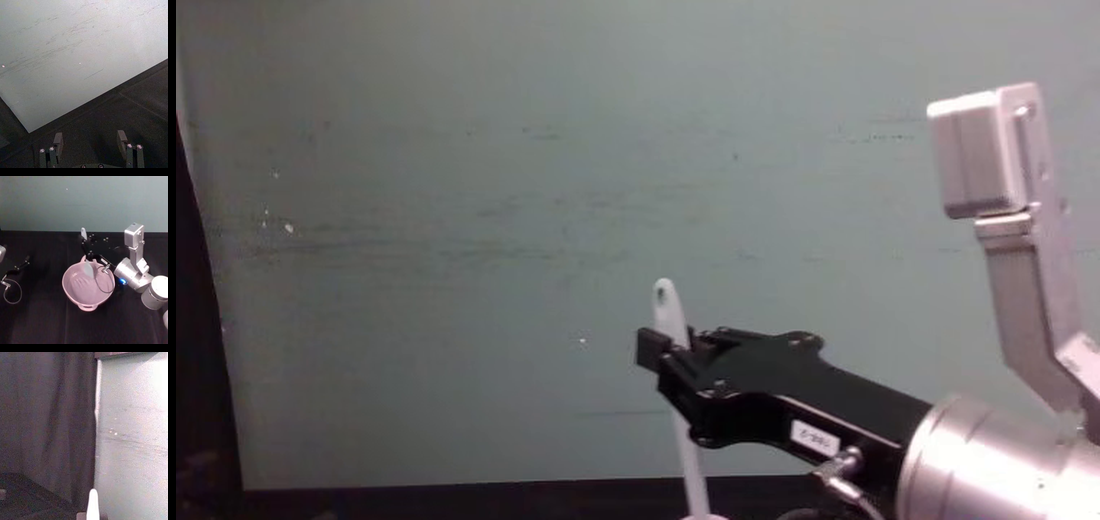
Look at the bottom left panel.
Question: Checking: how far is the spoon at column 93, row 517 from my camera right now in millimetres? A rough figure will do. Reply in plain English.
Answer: 143 millimetres or so.

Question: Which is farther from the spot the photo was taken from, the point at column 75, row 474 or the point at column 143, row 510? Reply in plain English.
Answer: The point at column 75, row 474 lies farther out.

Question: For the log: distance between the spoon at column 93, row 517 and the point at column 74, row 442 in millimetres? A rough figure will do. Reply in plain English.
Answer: ~747 millimetres

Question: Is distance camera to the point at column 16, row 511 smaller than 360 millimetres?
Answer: no

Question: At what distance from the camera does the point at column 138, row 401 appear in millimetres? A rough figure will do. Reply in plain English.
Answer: About 761 millimetres.

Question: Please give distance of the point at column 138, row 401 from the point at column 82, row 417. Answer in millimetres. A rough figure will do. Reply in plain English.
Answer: Looks like 237 millimetres.

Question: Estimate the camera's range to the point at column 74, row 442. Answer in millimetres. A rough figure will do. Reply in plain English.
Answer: Looks like 888 millimetres.

